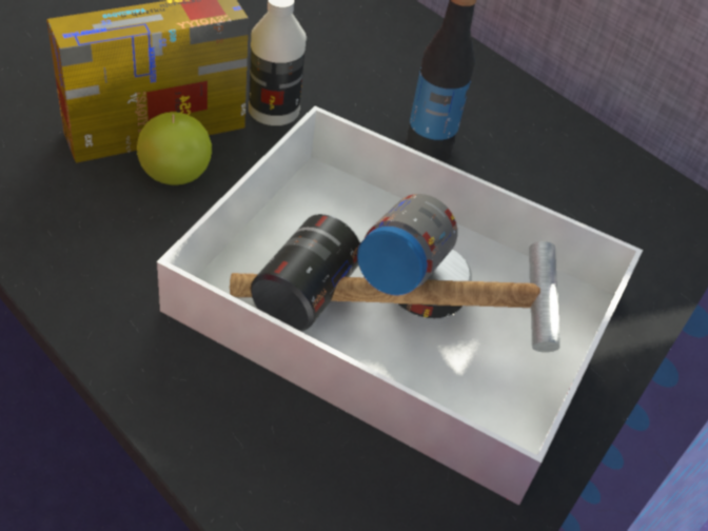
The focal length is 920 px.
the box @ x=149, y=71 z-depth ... 101.8 cm
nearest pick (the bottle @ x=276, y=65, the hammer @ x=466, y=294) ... the hammer
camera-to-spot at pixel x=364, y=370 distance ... 82.1 cm
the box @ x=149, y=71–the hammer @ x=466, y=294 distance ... 43.3 cm
